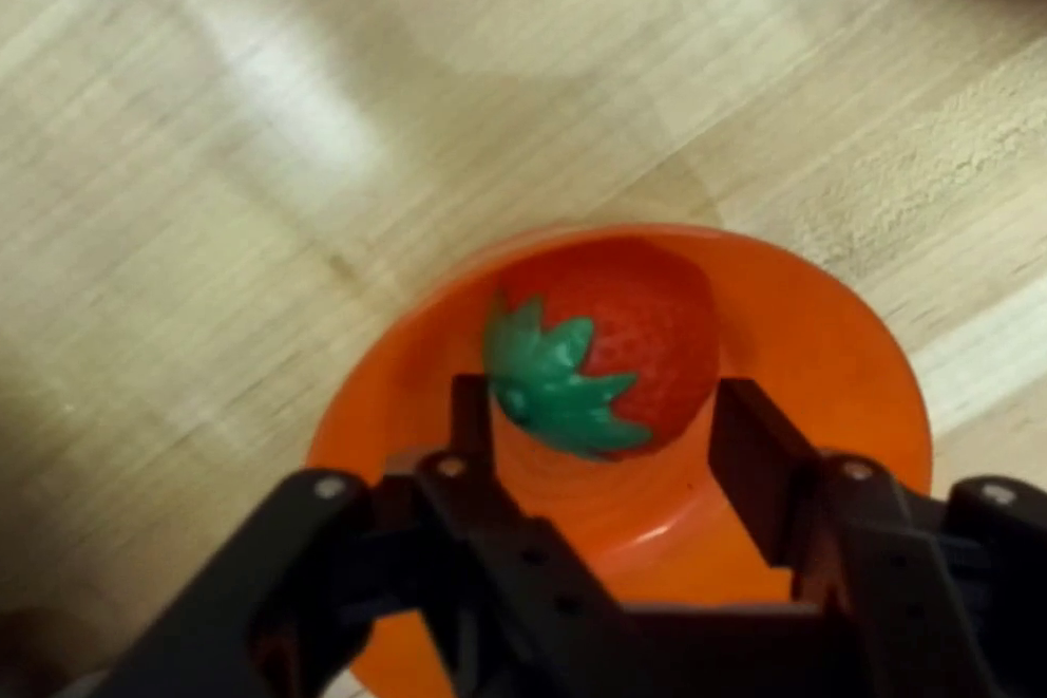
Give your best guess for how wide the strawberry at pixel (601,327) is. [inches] 1.8
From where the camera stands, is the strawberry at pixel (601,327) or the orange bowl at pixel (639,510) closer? strawberry
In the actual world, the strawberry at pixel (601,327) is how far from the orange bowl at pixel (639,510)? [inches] 2.7
